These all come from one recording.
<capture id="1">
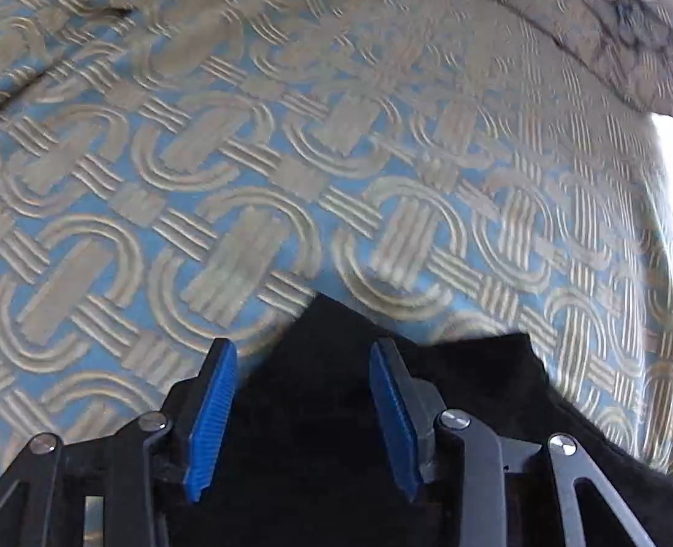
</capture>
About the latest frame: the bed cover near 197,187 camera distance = 18 cm
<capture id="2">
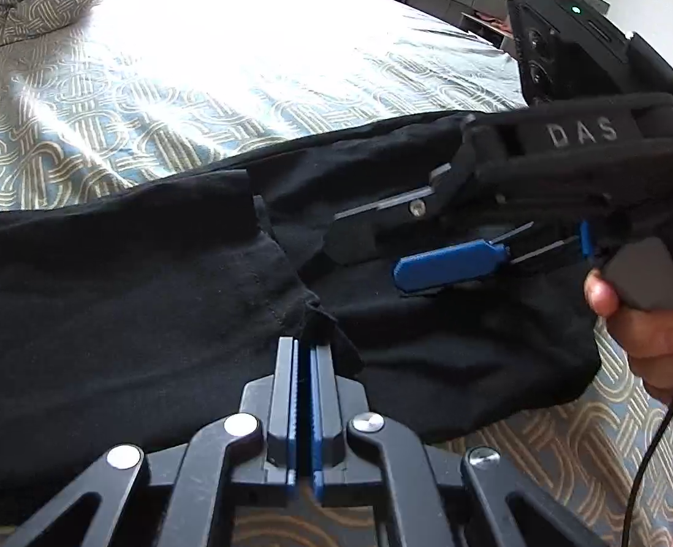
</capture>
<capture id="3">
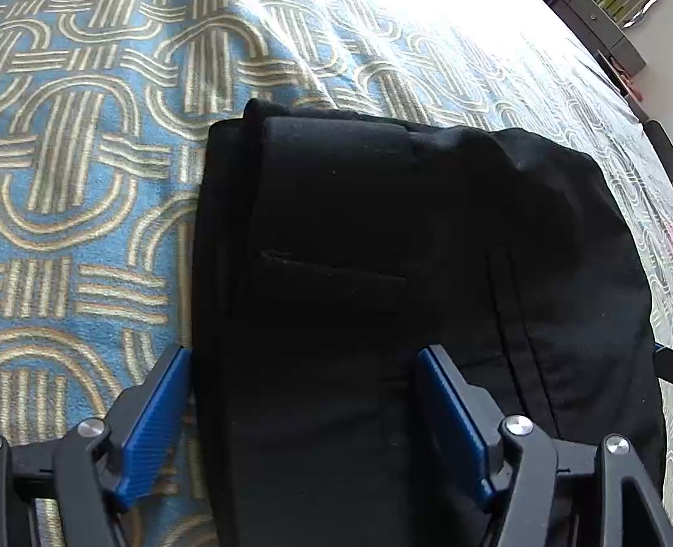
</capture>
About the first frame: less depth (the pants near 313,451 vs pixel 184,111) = the pants near 313,451
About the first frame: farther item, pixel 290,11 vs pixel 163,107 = pixel 290,11
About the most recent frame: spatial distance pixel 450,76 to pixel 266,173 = 20 cm
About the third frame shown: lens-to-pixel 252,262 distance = 11 cm
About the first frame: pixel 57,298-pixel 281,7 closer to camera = pixel 57,298
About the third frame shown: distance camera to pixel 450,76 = 24 cm
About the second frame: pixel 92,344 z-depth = 14 cm
